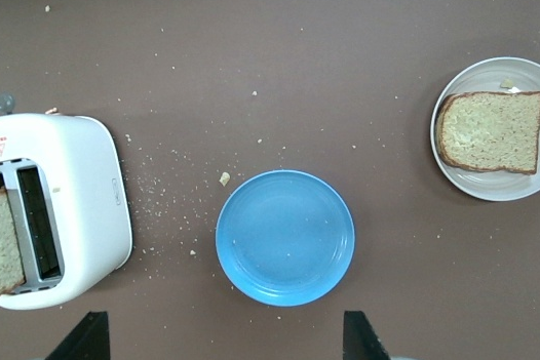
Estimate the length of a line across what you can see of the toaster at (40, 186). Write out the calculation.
Real span ≈ 21.3 cm
Edges: (25, 114), (65, 301)
Span in pixels = sqrt((65 - 25)^2 + (301 - 114)^2) = 191 px
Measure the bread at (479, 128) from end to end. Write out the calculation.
Real span ≈ 14.2 cm
Edges: (437, 126), (539, 133)
Span in pixels = sqrt((539 - 437)^2 + (133 - 126)^2) = 102 px
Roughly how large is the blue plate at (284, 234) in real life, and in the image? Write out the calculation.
Real span ≈ 19.6 cm
Edges: (223, 207), (346, 268)
Span in pixels = sqrt((346 - 223)^2 + (268 - 207)^2) = 137 px
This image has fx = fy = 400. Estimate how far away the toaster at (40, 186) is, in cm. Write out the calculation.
Depth = focal length * real span / span in pixels = 400 * 21.3 / 191 = 44.6 cm
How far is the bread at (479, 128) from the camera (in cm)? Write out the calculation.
Depth = focal length * real span / span in pixels = 400 * 14.2 / 102 = 55.7 cm
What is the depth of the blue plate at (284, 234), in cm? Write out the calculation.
Depth = focal length * real span / span in pixels = 400 * 19.6 / 137 = 57.2 cm
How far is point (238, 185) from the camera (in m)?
0.59
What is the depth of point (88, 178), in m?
0.48
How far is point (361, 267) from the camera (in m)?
0.59
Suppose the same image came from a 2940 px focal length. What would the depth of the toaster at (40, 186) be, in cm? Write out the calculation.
Depth = focal length * real span / span in pixels = 2940 * 21.3 / 191 = 327.9 cm
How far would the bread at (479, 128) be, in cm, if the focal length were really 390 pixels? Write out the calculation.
Depth = focal length * real span / span in pixels = 390 * 14.2 / 102 = 54.3 cm
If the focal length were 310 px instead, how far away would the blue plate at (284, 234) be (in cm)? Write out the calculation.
Depth = focal length * real span / span in pixels = 310 * 19.6 / 137 = 44.4 cm
